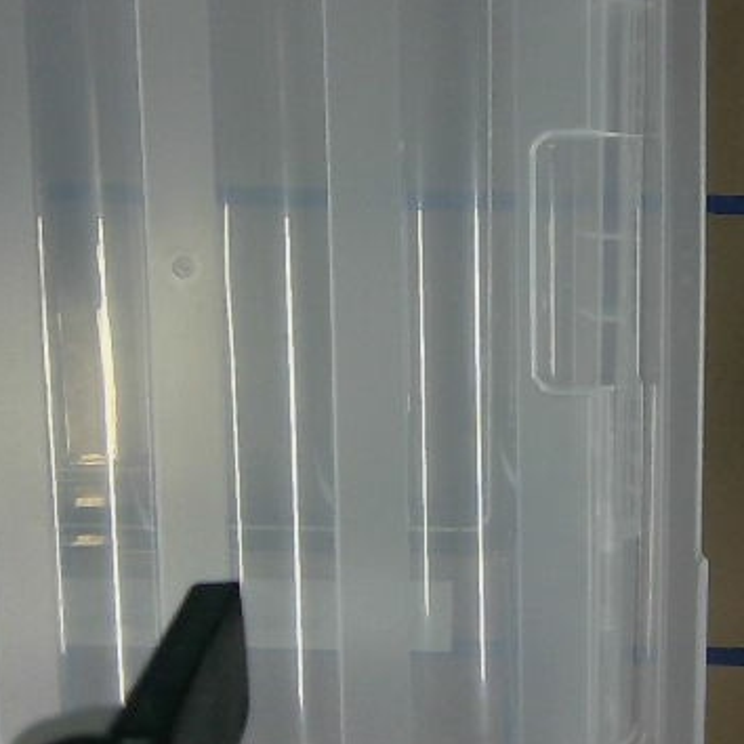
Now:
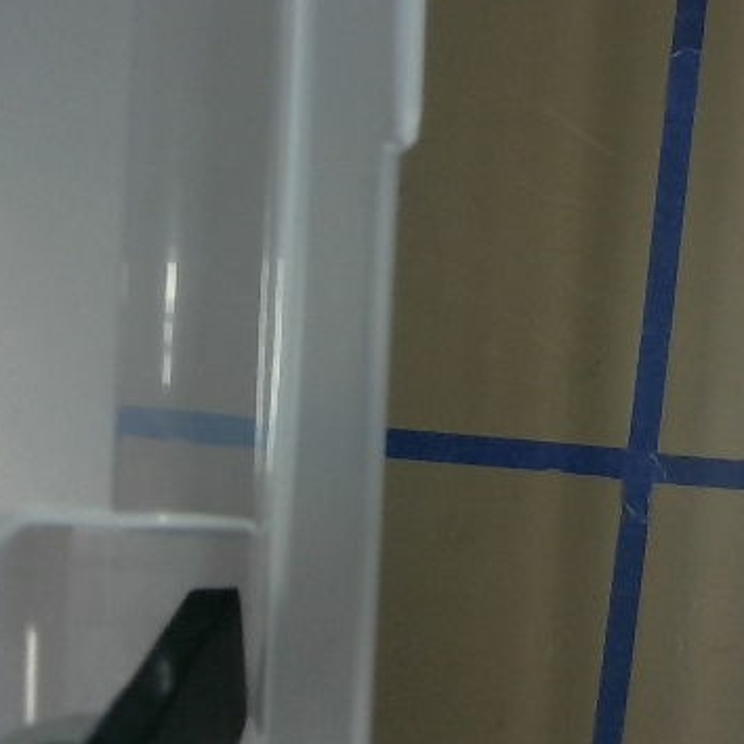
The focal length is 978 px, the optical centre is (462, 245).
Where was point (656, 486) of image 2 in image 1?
out of view
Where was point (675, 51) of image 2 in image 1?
out of view
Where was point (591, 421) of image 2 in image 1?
out of view
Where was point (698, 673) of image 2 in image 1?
out of view
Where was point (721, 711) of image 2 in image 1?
out of view
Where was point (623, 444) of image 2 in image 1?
out of view
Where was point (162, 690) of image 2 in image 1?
on the gripper
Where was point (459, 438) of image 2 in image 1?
out of view
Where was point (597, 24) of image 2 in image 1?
out of view
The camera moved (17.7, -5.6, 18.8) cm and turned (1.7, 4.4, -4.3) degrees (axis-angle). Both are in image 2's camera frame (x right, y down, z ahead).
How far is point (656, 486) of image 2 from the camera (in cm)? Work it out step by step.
Match in image 1: out of view, so can't triangulate
Depth ≈ 32.2 cm
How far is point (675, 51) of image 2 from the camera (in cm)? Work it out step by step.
Match in image 1: out of view, so can't triangulate
Depth ≈ 31.3 cm
